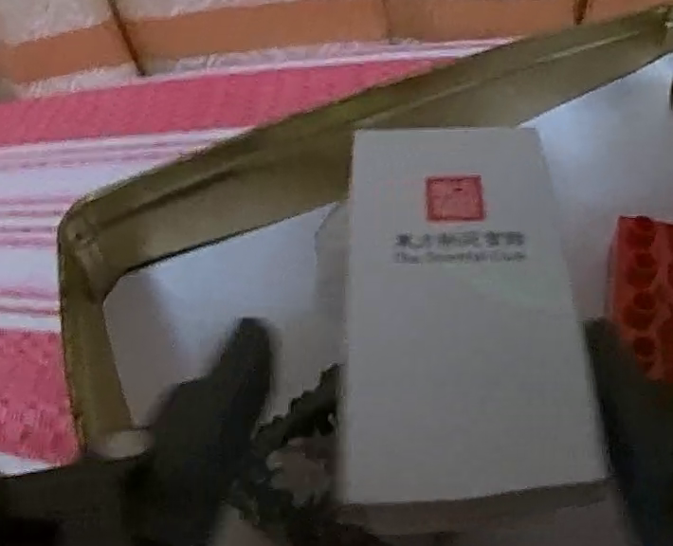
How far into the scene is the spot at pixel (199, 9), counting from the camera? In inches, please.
11.7
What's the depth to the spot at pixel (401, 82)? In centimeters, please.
19.6
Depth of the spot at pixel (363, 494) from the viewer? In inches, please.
3.3
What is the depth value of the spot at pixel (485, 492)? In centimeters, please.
8.2
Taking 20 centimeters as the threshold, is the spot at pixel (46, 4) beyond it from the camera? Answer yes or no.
yes
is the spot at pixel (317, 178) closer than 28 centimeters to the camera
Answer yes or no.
yes
